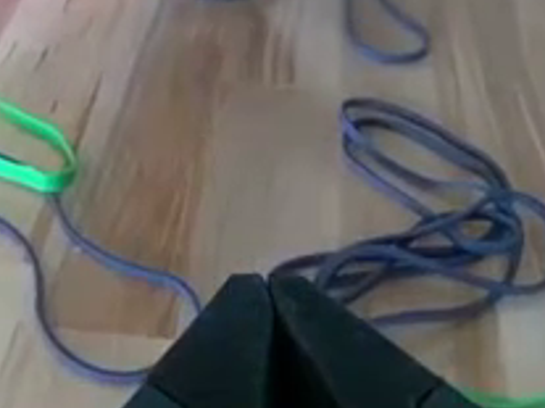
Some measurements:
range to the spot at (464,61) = 33.2 cm.
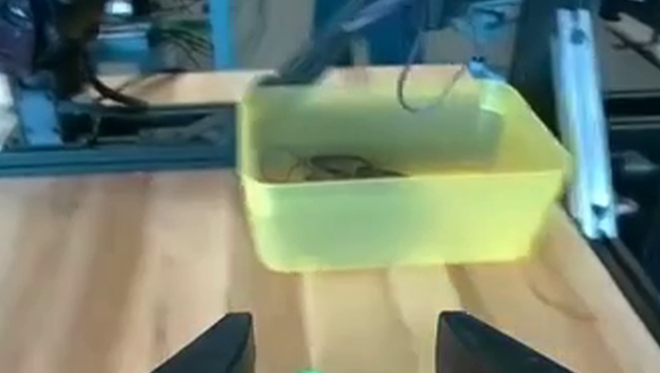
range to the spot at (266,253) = 38.6 cm.
